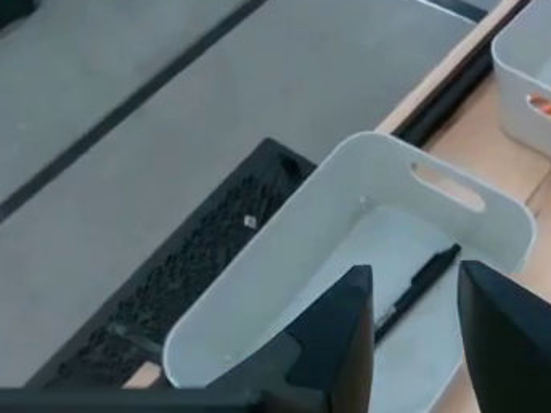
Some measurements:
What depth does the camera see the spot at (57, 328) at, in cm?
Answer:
Around 152.1 cm.
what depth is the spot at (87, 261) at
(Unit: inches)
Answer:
Around 63.2 in.
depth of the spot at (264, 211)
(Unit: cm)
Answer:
Around 76.6 cm.
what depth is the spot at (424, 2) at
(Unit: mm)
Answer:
Around 1731 mm.
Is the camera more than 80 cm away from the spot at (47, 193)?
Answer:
Yes.
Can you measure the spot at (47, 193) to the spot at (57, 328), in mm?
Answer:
Around 491 mm.
